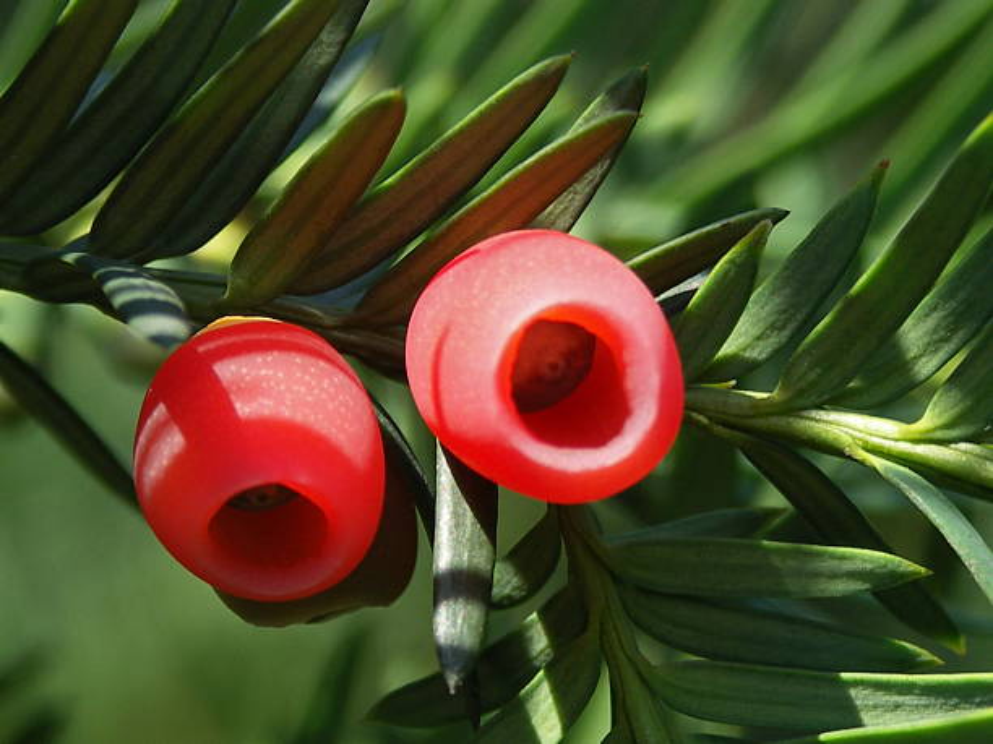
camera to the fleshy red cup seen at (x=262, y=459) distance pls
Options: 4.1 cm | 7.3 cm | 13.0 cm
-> 7.3 cm
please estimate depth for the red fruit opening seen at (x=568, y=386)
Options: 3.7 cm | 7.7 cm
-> 7.7 cm
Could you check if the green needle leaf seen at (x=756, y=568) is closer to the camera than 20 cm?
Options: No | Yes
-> Yes
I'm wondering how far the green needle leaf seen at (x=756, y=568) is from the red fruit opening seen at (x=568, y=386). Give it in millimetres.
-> 12 mm.
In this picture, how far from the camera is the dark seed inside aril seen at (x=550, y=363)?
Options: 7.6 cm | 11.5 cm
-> 7.6 cm
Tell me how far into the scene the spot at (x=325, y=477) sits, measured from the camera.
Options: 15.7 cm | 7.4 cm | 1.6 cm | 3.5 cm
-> 7.4 cm
